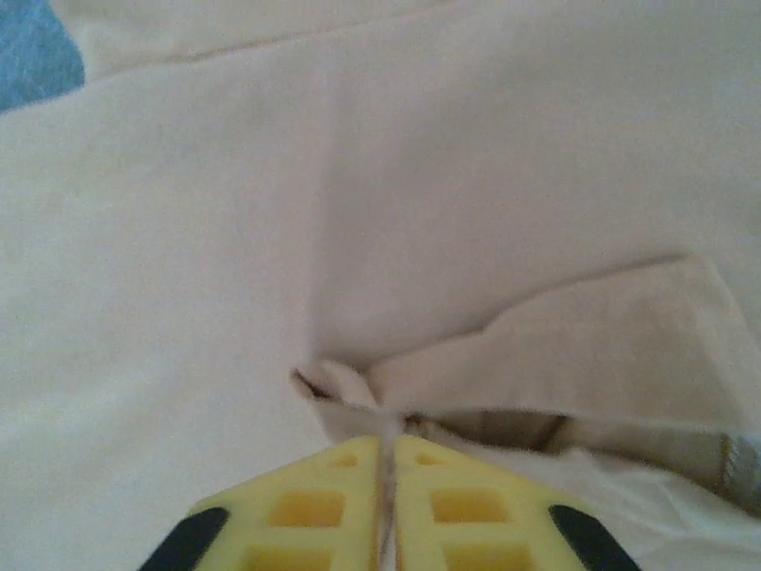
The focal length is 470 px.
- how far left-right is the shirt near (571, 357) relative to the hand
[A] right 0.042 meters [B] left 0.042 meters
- [A]
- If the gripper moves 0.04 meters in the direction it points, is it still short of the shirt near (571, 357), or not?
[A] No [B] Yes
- [A]
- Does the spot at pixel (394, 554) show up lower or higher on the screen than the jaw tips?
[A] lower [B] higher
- [A]
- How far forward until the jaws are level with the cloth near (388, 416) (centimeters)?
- 1.9 centimeters.
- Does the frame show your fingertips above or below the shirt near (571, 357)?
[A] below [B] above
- [A]
